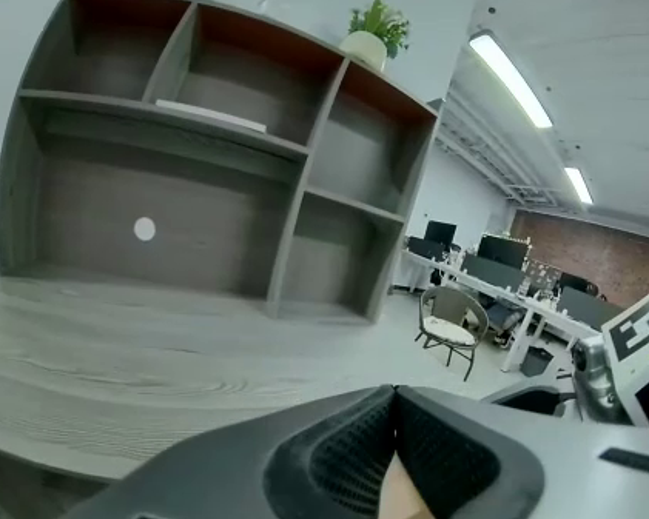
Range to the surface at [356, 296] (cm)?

Around 66.1 centimeters

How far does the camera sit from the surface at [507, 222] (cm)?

Around 416.8 centimeters

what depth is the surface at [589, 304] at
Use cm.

Around 106.0 centimeters

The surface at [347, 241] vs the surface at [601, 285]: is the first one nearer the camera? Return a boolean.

True

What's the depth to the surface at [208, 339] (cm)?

Around 36.3 centimeters

